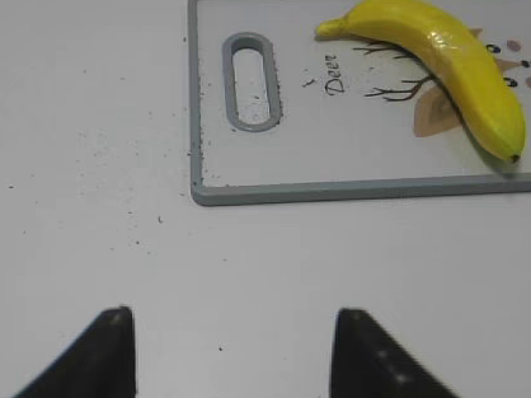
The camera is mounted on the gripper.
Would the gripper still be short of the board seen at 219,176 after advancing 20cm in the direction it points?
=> Yep
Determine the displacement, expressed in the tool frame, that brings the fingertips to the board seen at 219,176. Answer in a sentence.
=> You'd move 0.6cm to the left, 6.6cm down and 29.7cm forward.
